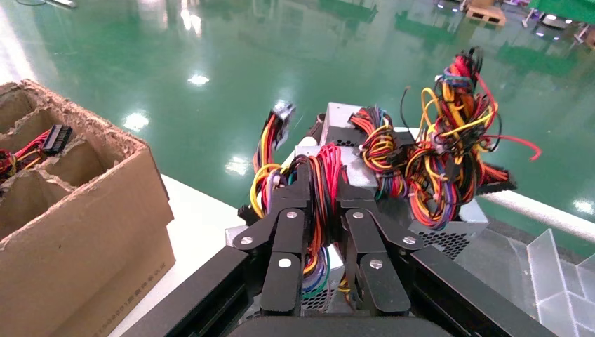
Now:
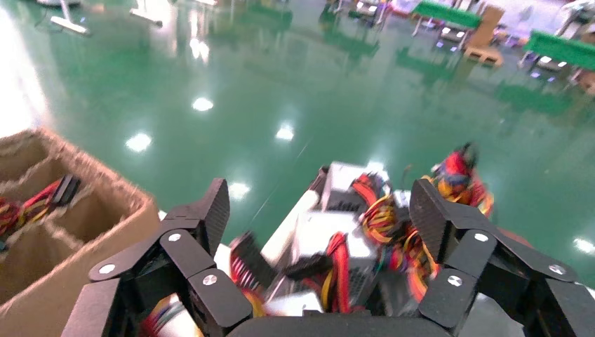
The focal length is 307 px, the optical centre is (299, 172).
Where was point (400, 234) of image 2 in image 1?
[401, 159]
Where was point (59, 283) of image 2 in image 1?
[55, 222]
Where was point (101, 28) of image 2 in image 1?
[87, 0]
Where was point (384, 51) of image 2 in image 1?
[382, 16]
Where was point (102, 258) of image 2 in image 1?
[97, 200]
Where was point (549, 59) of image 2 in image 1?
[555, 16]
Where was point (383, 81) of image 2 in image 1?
[382, 46]
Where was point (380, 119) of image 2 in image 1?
[380, 84]
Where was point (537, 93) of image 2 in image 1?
[542, 53]
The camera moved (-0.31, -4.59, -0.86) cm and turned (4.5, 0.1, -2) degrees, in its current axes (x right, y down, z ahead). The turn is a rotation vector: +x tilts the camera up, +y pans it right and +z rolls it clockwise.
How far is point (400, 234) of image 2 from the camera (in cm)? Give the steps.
Match in image 1: (401, 159)
Lens distortion: small
Without the rotation = (401, 159) rotated by (-4.5, -0.1, 2) degrees = (400, 187)
Shift in y = 187 - 234 = -47 px
Pixels from centre = 187 - 172 = 15 px
Depth = (focal length · move down - pixels from centre · move ahead) / shift = (307 · (-4.59) - 15 · (-0.86)) / (-47) = (-1409.13 - (-12.9)) / (-47) = -1396.23 / (-47) = 29.7 cm
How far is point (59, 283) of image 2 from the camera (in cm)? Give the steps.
Match in image 1: (55, 222)
Lens distortion: small
Without the rotation = (55, 222) rotated by (-4.5, -0.1, 2) degrees = (48, 238)
Shift in y = 238 - 283 = -45 px
Pixels from centre = 238 - 172 = 66 px
Depth = (focal length · move down - pixels from centre · move ahead) / shift = (307 · (-4.59) - 66 · (-0.86)) / (-45) = (-1409.13 - (-56.76)) / (-45) = -1352.37 / (-45) = 30.1 cm
